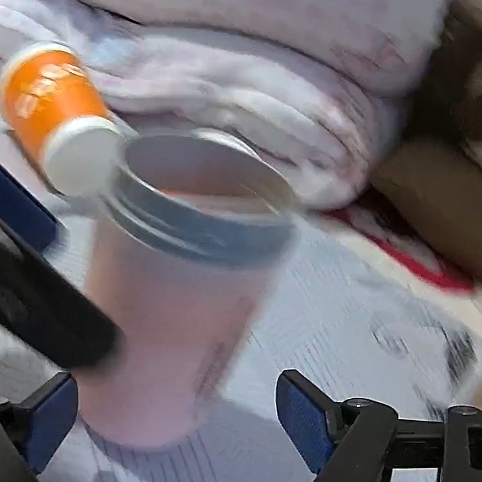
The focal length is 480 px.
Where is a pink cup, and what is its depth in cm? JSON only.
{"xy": [194, 229], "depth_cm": 12.3}
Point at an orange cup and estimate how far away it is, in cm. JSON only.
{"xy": [62, 124], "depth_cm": 31.1}
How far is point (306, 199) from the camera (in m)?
0.419
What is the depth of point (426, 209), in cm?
45.3
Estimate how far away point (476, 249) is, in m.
0.438
